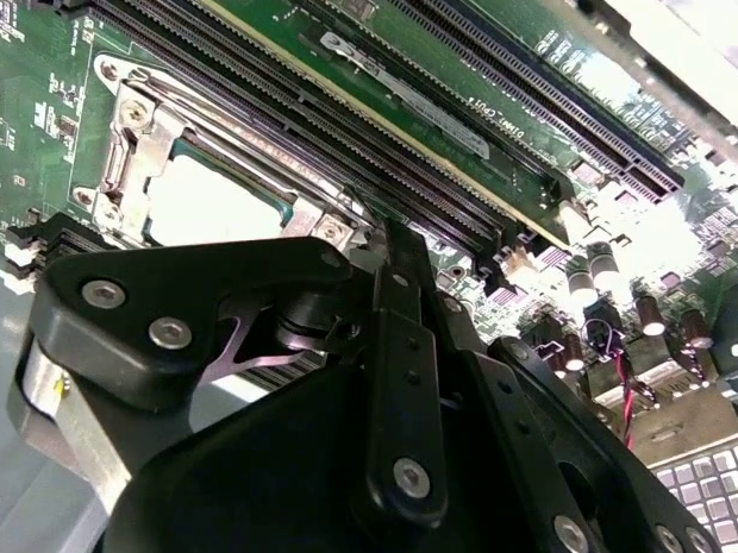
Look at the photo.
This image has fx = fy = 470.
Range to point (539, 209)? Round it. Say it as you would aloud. twelve centimetres
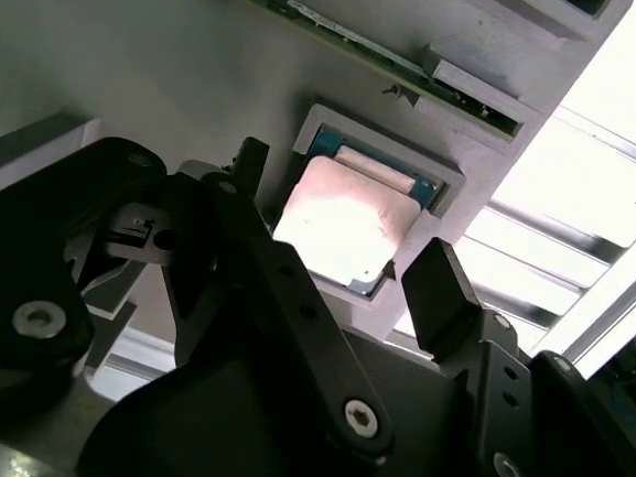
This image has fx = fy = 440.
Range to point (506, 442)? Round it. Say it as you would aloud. seven centimetres
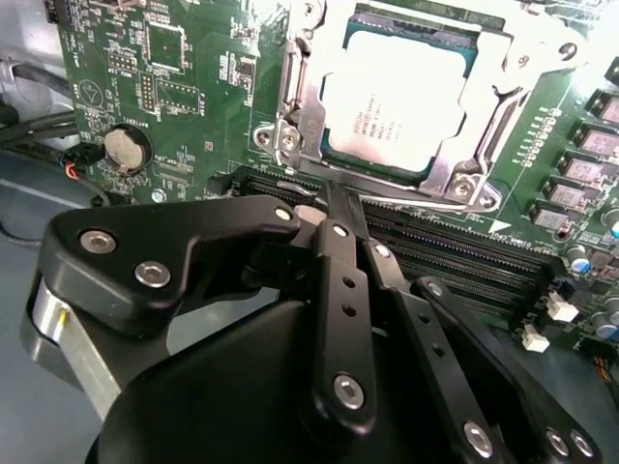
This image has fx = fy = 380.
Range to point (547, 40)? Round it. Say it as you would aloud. twelve centimetres
